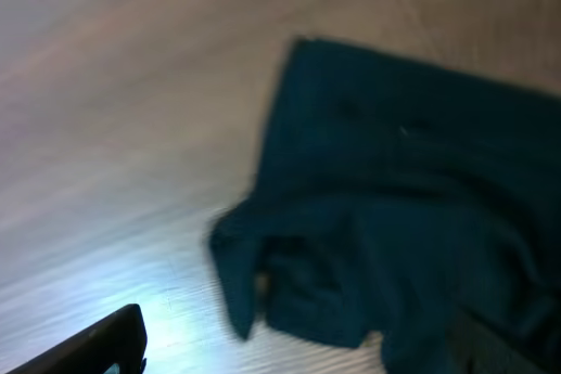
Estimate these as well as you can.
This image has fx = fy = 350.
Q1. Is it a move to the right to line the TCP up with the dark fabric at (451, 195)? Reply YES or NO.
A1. YES

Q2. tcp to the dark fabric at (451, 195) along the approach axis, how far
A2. about 117 mm

